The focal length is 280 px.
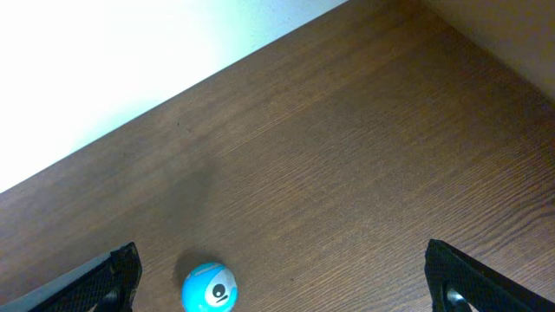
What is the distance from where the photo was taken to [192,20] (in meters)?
0.384

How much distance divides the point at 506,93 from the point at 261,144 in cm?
33.6

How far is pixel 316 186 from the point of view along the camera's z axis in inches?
14.34

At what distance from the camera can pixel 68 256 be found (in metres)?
0.384

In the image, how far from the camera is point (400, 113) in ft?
1.265

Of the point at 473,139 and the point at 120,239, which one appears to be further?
the point at 120,239

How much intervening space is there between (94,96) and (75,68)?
5.1cm

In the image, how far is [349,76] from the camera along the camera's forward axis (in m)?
0.425

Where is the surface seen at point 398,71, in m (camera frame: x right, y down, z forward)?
(0.183, -0.124, 0.414)

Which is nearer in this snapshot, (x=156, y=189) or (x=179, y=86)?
(x=156, y=189)

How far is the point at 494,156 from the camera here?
0.341 meters

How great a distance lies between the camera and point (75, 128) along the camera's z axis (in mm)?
427

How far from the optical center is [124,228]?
0.387m

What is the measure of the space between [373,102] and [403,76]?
2.49 inches

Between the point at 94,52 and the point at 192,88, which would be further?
the point at 192,88

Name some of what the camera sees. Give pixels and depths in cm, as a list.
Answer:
- blue ball (208, 290): 28.1 cm

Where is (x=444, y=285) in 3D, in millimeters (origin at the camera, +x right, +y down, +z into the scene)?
(47, 37, 78)

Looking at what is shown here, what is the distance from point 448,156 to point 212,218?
312 millimetres
